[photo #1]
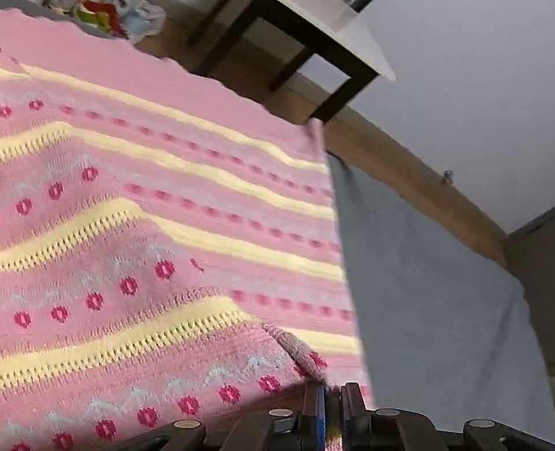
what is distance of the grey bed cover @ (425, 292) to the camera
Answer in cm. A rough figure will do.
41 centimetres
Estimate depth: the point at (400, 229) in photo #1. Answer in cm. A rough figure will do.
45 centimetres
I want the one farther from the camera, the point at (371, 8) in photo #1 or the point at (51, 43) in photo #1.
The point at (371, 8) in photo #1
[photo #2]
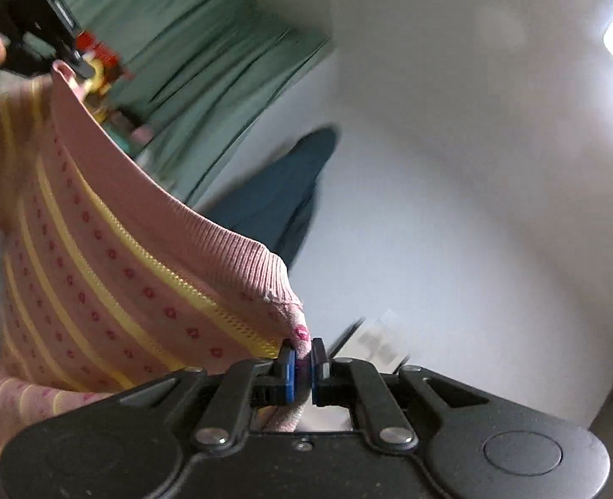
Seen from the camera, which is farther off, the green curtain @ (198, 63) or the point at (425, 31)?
The green curtain @ (198, 63)
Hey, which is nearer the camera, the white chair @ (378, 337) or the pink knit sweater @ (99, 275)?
The pink knit sweater
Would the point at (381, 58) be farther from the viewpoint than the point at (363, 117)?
No
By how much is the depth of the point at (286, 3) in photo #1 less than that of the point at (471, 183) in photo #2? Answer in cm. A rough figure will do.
91 centimetres
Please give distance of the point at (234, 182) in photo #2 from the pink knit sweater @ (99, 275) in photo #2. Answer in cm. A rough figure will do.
161 centimetres
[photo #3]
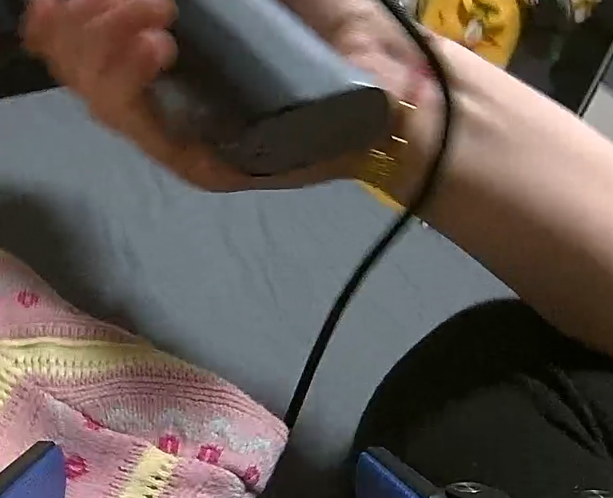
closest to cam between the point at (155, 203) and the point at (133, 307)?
The point at (133, 307)
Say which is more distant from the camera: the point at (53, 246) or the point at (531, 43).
The point at (531, 43)
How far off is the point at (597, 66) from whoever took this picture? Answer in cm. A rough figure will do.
172 centimetres
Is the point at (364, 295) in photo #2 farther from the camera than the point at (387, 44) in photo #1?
Yes
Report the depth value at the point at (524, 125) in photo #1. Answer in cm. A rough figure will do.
180 centimetres
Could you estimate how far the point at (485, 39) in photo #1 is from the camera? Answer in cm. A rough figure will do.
145 centimetres
